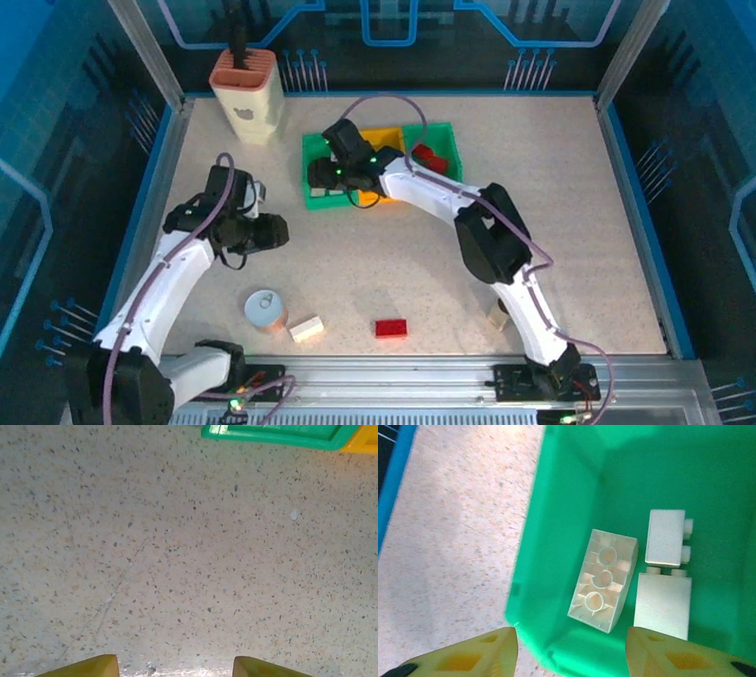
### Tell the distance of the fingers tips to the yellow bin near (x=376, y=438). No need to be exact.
25 centimetres

